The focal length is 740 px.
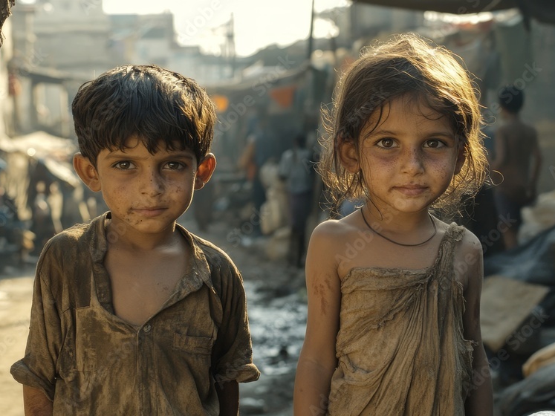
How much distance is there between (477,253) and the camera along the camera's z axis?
2.01 meters

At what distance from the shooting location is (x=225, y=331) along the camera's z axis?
1.99m

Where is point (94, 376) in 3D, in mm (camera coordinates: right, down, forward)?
(-447, 412, 1815)

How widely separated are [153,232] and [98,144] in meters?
0.26

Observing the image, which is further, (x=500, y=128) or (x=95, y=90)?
(x=500, y=128)

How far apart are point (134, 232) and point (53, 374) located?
0.41 m

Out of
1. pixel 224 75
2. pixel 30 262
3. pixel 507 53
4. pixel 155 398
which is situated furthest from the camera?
pixel 224 75

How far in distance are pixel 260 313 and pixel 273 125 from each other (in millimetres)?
13050

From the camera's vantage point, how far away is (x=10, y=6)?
2.13 m

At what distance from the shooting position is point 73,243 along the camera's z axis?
6.22 ft

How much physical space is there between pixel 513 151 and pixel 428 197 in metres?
5.01

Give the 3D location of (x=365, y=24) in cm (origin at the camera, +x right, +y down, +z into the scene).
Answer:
(235, -488, 1951)

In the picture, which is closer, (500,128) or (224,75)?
(500,128)

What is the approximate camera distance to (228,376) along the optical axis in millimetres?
1978

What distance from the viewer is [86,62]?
120 ft

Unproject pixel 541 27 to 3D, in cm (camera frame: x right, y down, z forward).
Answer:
(414, -283, 1148)

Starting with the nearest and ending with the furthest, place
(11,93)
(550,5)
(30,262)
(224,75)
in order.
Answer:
(550,5), (30,262), (11,93), (224,75)

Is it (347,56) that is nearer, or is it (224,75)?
(347,56)

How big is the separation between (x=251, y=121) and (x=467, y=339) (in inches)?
704

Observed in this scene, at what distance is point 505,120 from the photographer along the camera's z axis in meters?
6.62

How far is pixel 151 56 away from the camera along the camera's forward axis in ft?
149

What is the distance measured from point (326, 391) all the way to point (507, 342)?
354 cm

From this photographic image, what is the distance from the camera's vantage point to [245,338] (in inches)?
79.2
